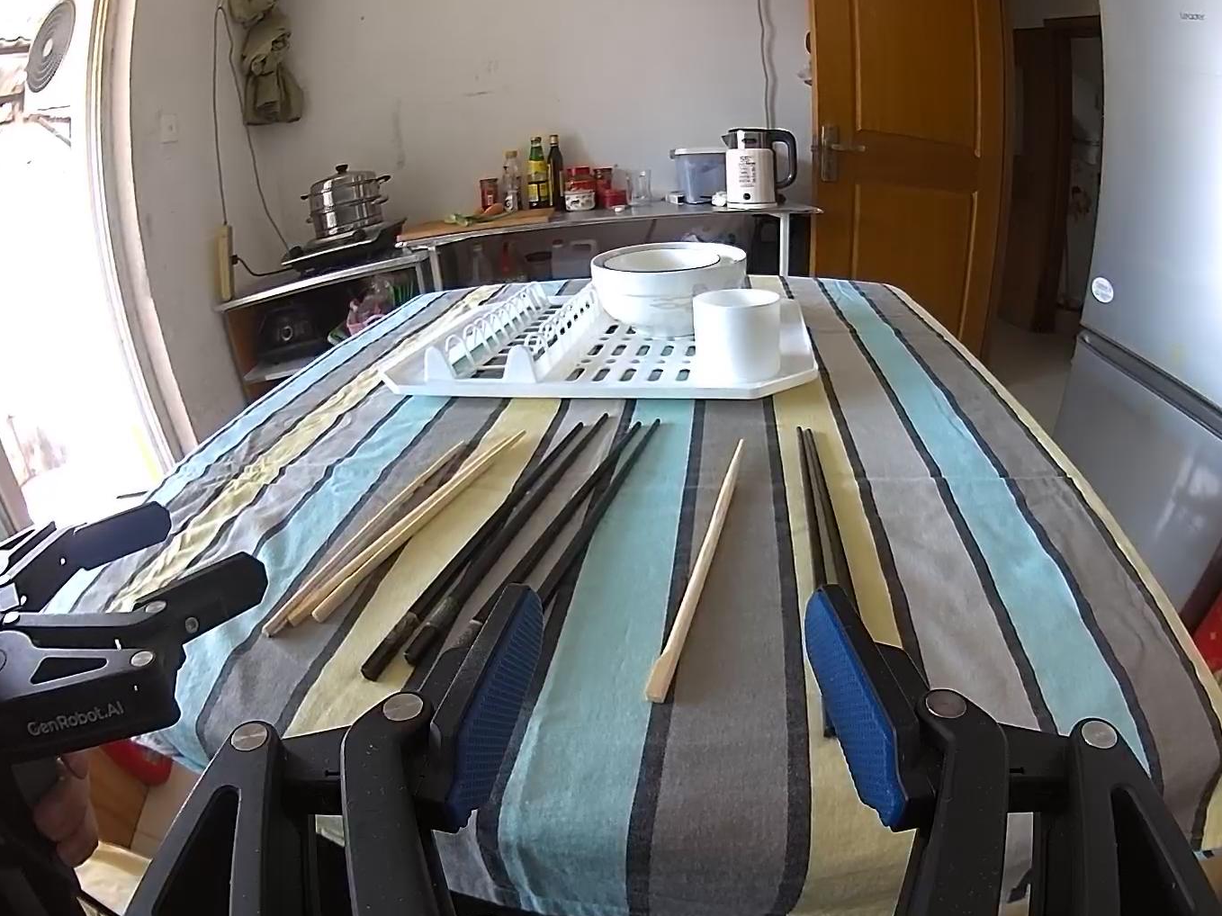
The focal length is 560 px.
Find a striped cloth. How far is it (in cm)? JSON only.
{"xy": [707, 810], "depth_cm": 15.7}
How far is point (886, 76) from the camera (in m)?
1.34
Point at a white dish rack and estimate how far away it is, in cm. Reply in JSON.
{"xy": [547, 358], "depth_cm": 46.6}
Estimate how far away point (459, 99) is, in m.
1.51
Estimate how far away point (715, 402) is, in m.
0.42
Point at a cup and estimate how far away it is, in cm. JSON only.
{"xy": [737, 322], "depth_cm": 39.6}
